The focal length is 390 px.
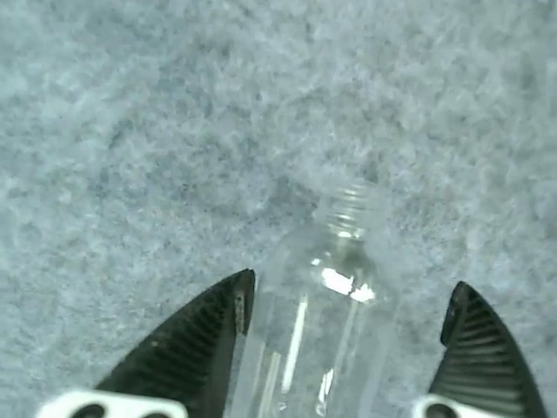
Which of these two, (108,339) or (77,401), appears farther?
(108,339)

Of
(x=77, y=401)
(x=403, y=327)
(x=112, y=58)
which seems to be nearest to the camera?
(x=77, y=401)

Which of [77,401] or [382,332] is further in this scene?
[382,332]

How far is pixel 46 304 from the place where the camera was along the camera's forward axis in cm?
13.6

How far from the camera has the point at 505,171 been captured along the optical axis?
0.430ft

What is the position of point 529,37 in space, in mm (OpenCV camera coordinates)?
(76, -54, 123)

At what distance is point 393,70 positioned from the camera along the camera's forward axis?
0.406ft

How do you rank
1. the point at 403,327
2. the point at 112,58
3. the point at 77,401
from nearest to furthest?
the point at 77,401 < the point at 112,58 < the point at 403,327

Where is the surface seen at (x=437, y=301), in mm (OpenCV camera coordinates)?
(53, 33, 139)

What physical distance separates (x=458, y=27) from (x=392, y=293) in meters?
0.089

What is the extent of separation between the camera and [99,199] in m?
0.129

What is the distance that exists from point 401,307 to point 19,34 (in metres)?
0.152

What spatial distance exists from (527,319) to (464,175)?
59 millimetres

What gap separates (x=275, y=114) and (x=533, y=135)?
0.085 meters

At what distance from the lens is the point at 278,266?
13.0 cm

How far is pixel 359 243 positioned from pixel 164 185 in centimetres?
6.8

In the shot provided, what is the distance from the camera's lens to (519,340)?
0.469 ft

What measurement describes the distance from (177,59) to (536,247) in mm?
134

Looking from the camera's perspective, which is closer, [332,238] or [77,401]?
[77,401]

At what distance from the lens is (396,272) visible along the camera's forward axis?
13.7 cm

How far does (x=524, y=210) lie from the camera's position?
0.133 meters

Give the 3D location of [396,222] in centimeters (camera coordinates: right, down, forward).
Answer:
(3.7, 0.4, 13.3)

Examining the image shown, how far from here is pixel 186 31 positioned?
0.393ft
